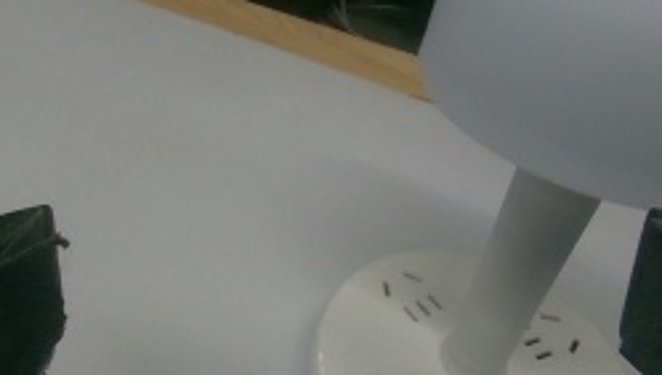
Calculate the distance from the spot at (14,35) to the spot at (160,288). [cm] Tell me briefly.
Around 27.7 cm, point to point.
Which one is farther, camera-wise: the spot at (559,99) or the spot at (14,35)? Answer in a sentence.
The farther one is the spot at (14,35).
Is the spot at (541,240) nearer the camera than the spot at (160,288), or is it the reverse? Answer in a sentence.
The spot at (541,240) is nearer.
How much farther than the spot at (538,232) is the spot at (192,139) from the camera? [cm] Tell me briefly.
About 18.1 cm.
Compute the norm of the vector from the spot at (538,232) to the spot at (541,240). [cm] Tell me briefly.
Best guess: 0.3 cm.
